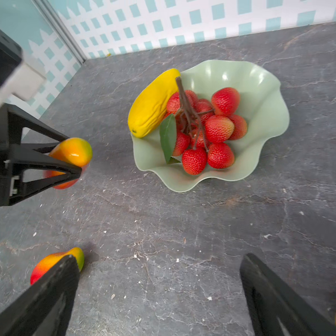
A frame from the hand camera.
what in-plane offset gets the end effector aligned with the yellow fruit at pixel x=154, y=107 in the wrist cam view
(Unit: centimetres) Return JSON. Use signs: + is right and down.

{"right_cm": -1.1, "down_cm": -3.0}

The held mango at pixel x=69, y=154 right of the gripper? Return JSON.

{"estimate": false}

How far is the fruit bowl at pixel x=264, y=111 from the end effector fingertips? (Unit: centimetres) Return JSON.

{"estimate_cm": 25.3}

